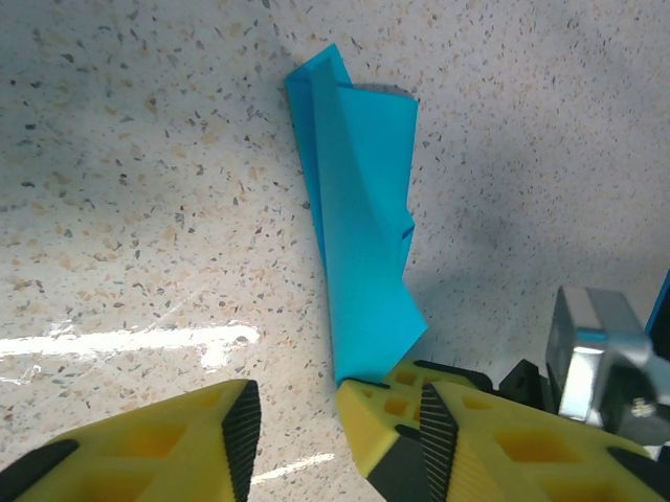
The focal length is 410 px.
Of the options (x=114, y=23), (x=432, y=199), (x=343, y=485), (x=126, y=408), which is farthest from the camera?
(x=343, y=485)

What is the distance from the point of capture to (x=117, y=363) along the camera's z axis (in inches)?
5.62

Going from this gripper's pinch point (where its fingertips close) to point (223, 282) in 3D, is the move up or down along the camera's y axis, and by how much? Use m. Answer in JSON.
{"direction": "up", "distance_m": 0.022}

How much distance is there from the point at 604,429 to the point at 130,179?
182mm

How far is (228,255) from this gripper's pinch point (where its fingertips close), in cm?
8.2

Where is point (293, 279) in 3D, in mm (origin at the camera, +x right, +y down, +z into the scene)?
(-18, 13, 176)

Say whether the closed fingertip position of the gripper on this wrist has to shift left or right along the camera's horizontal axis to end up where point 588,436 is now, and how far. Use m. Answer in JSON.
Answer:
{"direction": "right", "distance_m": 0.040}

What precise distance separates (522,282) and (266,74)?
0.238 meters

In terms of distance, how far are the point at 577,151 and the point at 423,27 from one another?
0.174 meters

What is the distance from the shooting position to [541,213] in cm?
28.2

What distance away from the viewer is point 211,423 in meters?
0.069

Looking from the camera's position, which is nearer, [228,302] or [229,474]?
[229,474]

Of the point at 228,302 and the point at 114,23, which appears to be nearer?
the point at 114,23

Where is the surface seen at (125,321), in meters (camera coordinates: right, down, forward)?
(-0.073, 0.025, 0.140)

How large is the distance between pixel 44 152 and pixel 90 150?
0.037 ft

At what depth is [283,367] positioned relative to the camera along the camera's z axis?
188 millimetres

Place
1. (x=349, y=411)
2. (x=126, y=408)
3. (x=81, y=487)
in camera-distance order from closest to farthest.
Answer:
(x=81, y=487), (x=126, y=408), (x=349, y=411)

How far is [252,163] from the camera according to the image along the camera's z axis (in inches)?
5.92

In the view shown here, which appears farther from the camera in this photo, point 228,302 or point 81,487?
point 228,302

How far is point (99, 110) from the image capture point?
11.8 cm

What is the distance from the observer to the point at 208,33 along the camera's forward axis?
12.9 cm

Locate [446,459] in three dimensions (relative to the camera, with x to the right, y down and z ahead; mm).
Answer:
(21, 39, 75)

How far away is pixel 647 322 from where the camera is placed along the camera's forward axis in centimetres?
51.8

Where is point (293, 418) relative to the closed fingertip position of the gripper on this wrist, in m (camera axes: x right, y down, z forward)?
(-0.022, 0.049, 0.108)

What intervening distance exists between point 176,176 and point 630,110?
1.134 ft

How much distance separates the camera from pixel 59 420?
0.137 metres
